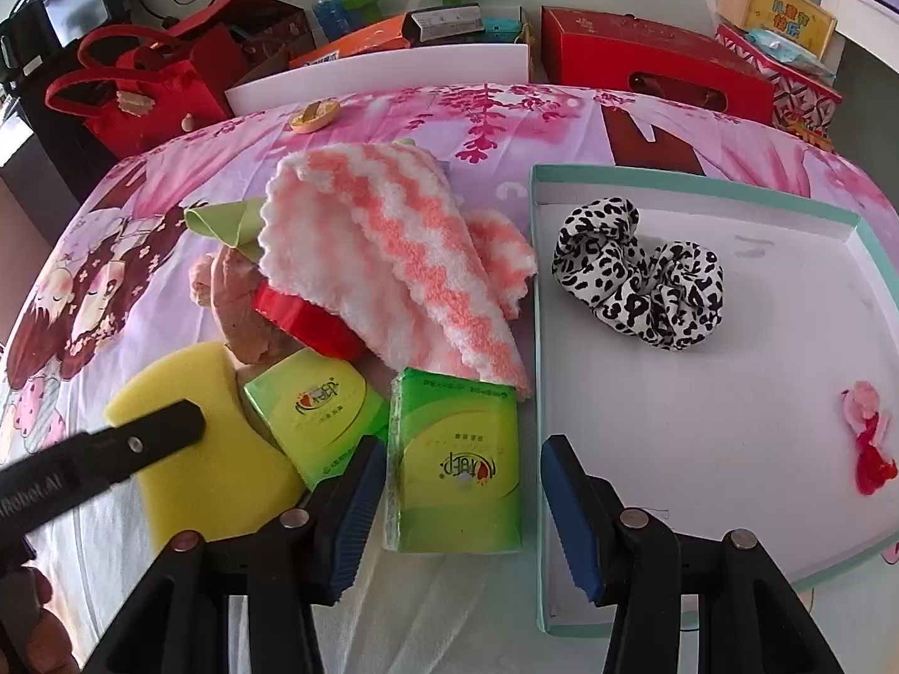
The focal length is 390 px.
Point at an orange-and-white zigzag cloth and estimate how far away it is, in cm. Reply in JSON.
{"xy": [366, 234], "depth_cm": 14.9}
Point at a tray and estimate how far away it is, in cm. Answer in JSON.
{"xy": [724, 434], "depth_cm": 14.6}
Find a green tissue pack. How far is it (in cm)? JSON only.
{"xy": [454, 431], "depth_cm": 12.0}
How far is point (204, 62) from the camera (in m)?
0.329
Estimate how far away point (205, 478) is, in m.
0.128
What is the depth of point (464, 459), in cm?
11.6
